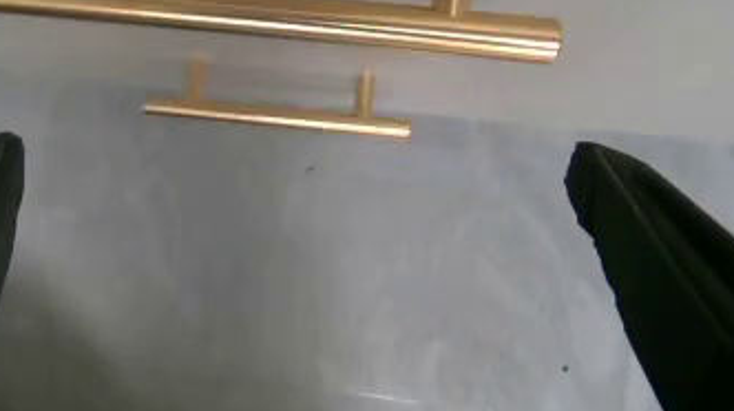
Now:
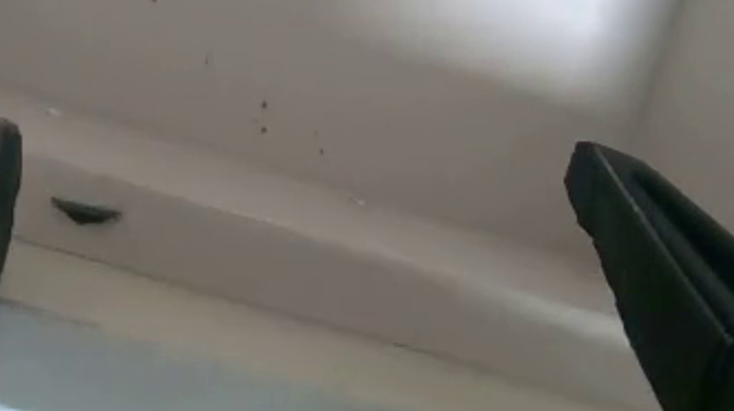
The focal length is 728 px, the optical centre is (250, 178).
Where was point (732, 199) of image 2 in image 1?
out of view
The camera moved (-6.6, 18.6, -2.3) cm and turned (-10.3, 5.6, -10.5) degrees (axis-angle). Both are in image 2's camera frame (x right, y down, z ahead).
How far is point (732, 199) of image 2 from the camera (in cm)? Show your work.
In image 1: out of view, so can't triangulate
Depth by eye ≈ 20.9 cm
